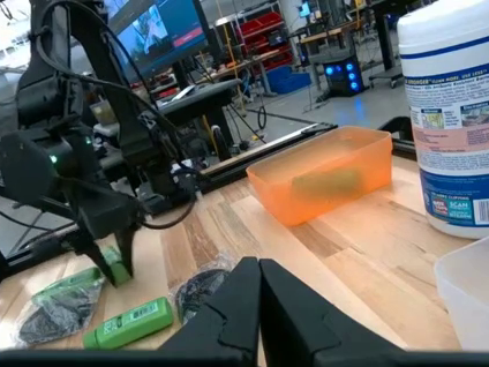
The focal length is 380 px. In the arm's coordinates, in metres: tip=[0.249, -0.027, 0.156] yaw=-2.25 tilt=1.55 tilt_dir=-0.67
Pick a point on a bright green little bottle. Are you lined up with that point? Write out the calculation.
Bright green little bottle: at (117, 270)
Where the gripper would land if it went straight down: below the picture
Offset right in the picture: about -0.219 m
Offset up in the picture: about 0.353 m
Picture right, in the arm's axes = (cos(yaw), sin(yaw)) = (cos(-2.25), sin(-2.25)) = (-0.628, -0.778)
Picture up, in the arm's axes = (-sin(yaw), cos(yaw)) = (0.778, -0.628)
Move = offset right * picture right + offset up * picture up = -0.219 * (-0.628, -0.778) + 0.353 * (0.778, -0.628) = (0.412, -0.051) m
New position = tip + move = (0.249, -0.027) + (0.412, -0.051) = (0.661, -0.078) m
Length of the move = sqrt(0.412^2 + (-0.051)^2) = 0.415 m
Lined up (within 0.02 m)? 0.415 >= 0.02, so no
